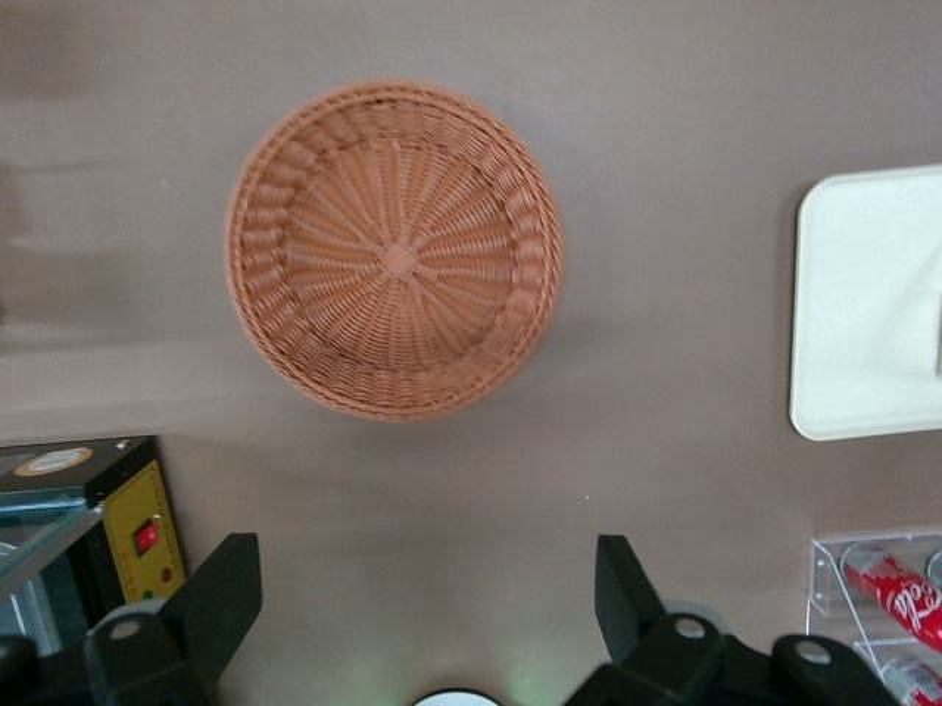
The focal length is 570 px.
how far is the round reddish-brown wicker basket near (393, 239) off the gripper centerline, left or right? left by 62 mm
fingertips to the round reddish-brown wicker basket near (393, 239), forward component along the gripper's pointing direction only? 395 mm
In the gripper's frame of reference, is the round reddish-brown wicker basket near (393, 239) up or down from the jaws' axis, and how much? up by 103 mm
